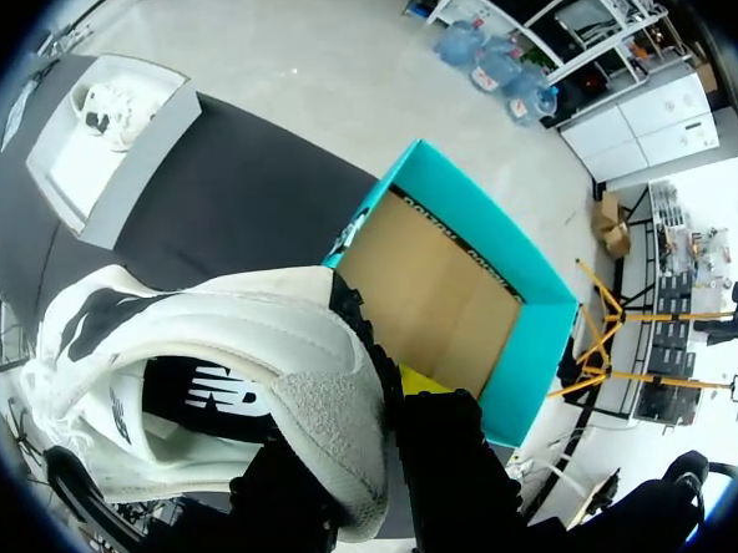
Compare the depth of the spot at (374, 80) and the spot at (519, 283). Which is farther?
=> The spot at (374, 80).
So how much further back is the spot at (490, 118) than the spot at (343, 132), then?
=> 0.33m.
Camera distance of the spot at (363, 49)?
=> 1.31m.
